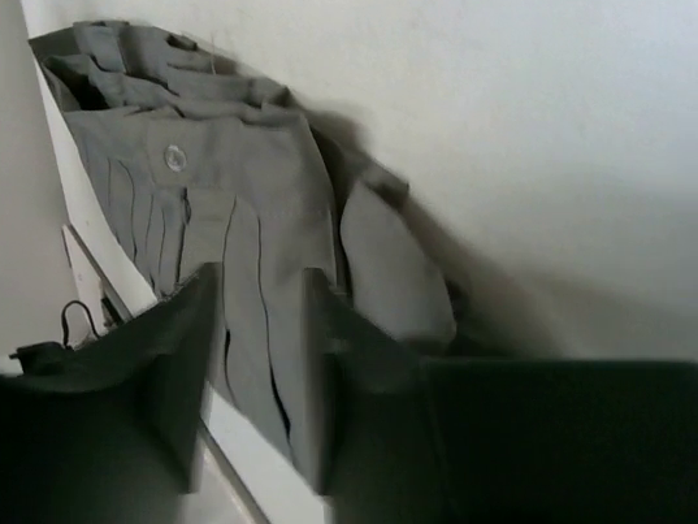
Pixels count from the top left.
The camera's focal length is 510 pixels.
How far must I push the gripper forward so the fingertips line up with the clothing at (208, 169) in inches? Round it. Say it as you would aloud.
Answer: five inches
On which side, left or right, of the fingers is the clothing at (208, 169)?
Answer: left
